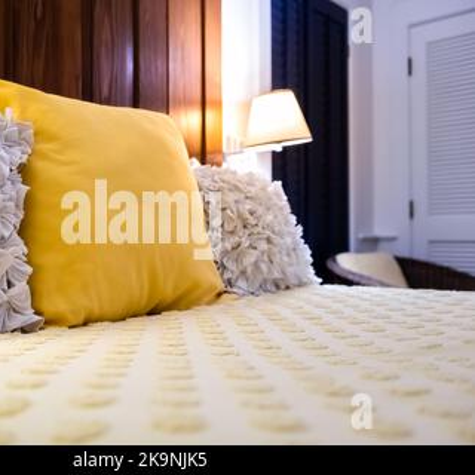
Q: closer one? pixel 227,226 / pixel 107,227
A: pixel 107,227
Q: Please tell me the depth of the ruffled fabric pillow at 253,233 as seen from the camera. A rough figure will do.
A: 6 feet
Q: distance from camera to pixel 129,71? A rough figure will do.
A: 7 feet
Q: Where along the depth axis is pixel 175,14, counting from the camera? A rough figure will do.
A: 7 feet
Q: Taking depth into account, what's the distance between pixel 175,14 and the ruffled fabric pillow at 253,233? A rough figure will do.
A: 3 feet
